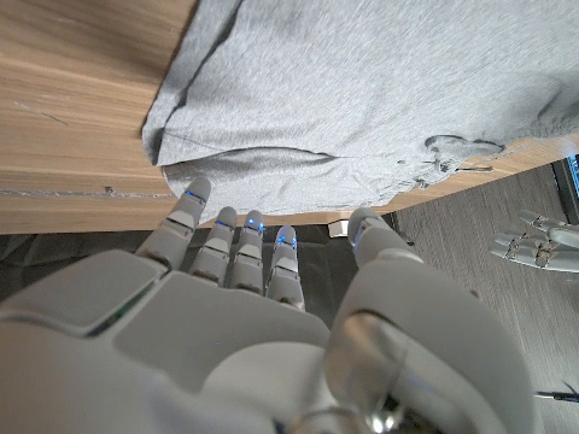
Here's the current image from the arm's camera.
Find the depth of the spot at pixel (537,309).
1.558 meters
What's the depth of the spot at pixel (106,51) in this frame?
0.170 meters
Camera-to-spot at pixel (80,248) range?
0.558 meters
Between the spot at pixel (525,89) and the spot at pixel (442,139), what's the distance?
0.101 meters
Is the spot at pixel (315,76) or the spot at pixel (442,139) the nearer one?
the spot at pixel (315,76)
